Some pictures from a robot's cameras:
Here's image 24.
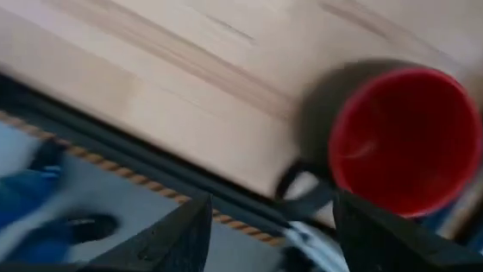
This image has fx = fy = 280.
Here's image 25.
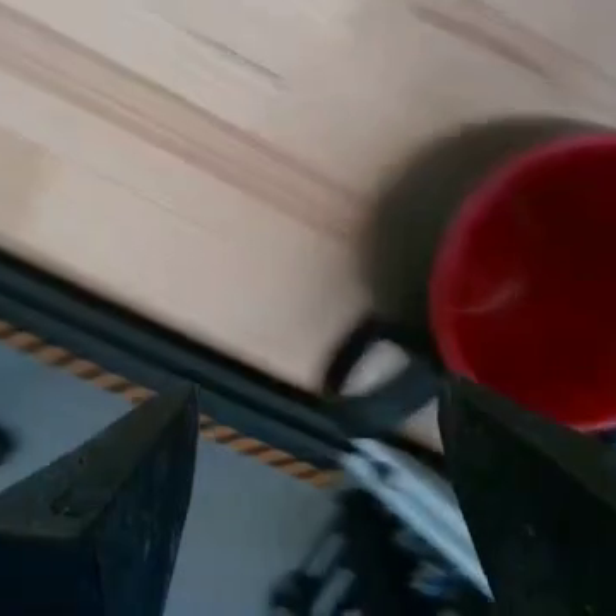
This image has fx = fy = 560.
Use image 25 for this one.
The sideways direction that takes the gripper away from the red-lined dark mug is left.
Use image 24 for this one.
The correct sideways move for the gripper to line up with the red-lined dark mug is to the right.
